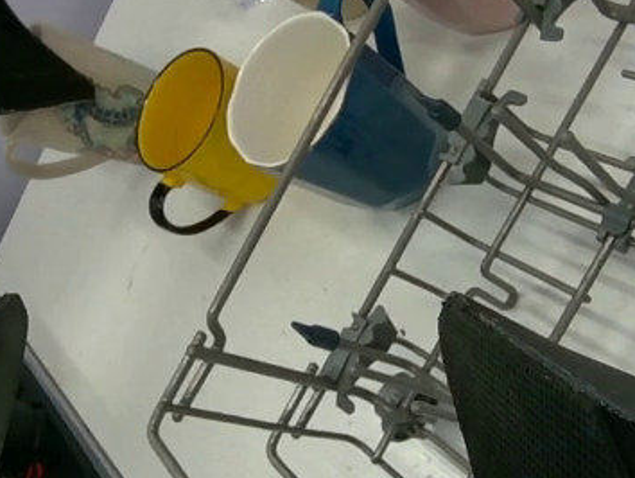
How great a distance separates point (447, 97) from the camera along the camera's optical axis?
425 mm

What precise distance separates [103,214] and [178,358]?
0.188 meters

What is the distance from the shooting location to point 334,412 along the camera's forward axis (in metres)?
0.420

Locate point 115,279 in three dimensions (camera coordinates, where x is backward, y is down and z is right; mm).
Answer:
(-597, 35, -175)

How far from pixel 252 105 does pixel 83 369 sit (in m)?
0.331

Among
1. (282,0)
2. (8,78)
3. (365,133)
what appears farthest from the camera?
(282,0)

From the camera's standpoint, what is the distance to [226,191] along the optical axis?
47.3cm

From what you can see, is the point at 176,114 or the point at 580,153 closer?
the point at 580,153

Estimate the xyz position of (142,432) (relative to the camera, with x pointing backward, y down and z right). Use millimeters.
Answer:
(-523, 144, -131)

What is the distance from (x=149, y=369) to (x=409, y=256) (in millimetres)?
238

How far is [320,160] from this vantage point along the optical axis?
33.9 centimetres

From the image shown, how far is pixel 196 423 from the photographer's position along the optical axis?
1.607 feet

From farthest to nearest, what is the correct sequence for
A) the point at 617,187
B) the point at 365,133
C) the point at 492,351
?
the point at 365,133
the point at 617,187
the point at 492,351

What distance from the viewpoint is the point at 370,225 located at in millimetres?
438

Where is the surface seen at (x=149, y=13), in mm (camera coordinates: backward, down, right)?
(-686, -226, -169)

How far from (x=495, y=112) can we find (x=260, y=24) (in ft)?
0.994

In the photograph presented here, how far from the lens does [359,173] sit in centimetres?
35.9

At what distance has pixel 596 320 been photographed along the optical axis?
0.340m

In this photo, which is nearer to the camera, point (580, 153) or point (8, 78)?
point (580, 153)

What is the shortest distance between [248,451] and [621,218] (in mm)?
268

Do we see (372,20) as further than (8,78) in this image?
No

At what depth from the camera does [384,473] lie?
38.9 cm

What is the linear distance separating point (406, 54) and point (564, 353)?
0.375 m
